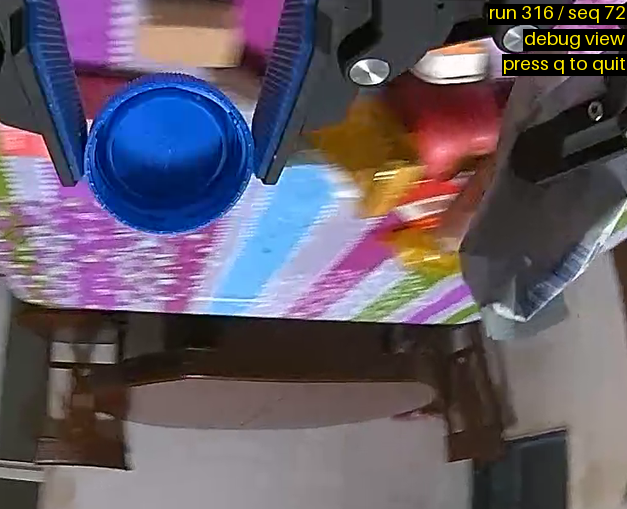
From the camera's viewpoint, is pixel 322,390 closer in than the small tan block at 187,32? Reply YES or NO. NO
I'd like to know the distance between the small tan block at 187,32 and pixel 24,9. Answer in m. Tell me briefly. About 0.189 metres apart.
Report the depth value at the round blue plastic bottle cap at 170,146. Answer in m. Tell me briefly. I'd estimate 0.110 metres.
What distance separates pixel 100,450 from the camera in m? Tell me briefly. Depth: 1.978 metres.
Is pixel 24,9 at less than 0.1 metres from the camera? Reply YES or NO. YES
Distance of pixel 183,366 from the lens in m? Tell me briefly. 1.183 metres, roughly.
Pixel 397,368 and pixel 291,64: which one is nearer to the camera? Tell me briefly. Pixel 291,64 is in front.
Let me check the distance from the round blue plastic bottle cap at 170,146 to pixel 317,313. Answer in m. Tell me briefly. Around 0.702 metres.
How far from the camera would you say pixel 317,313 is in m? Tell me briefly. Maybe 0.801 metres.
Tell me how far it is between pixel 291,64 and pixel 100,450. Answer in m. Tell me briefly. Just about 2.263 metres.
